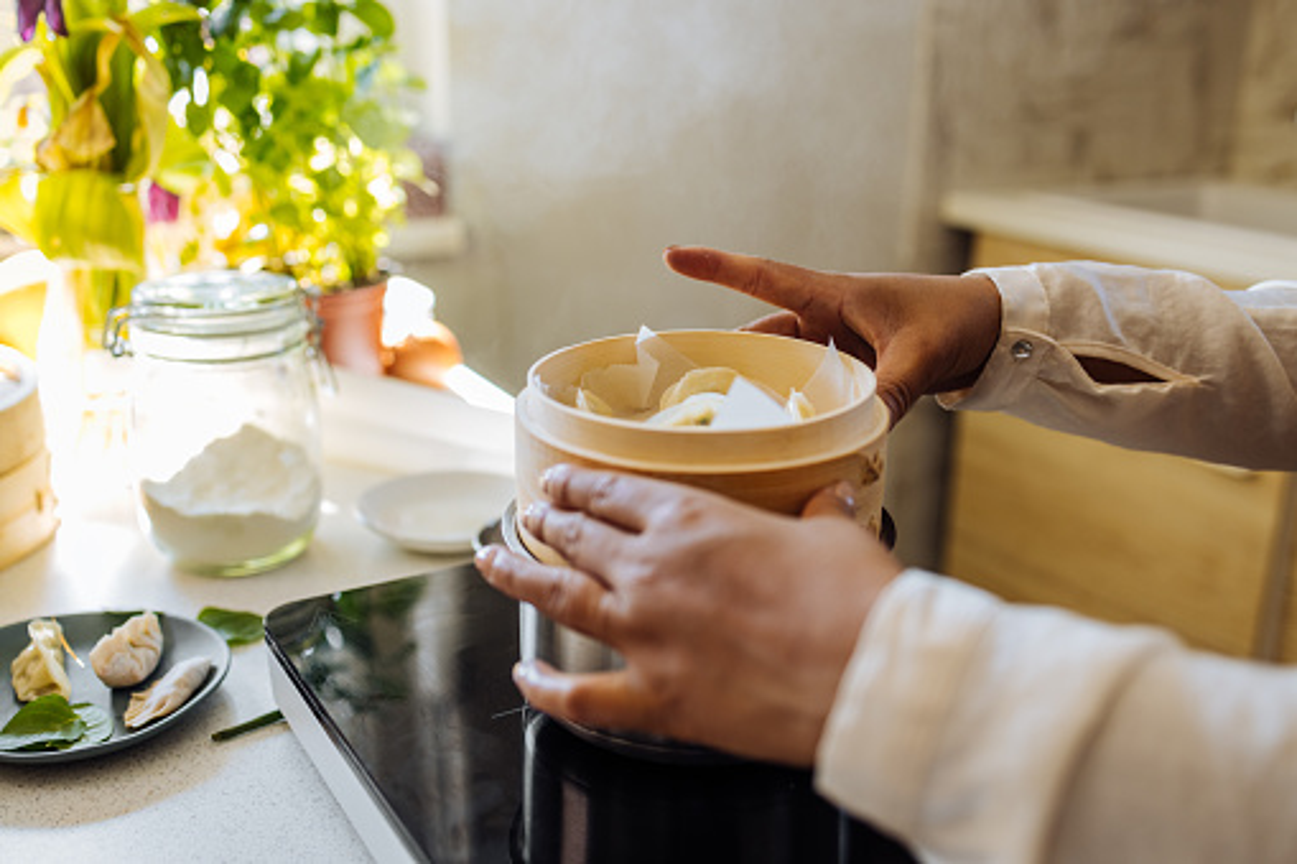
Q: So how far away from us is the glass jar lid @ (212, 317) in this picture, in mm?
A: approx. 1235 mm
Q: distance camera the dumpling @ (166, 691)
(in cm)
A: approx. 108.9 cm
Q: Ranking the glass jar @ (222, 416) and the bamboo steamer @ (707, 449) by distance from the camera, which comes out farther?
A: the glass jar
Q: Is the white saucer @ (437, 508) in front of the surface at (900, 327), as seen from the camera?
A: no
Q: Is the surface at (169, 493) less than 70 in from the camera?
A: yes
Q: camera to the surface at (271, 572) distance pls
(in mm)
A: approx. 1288 mm
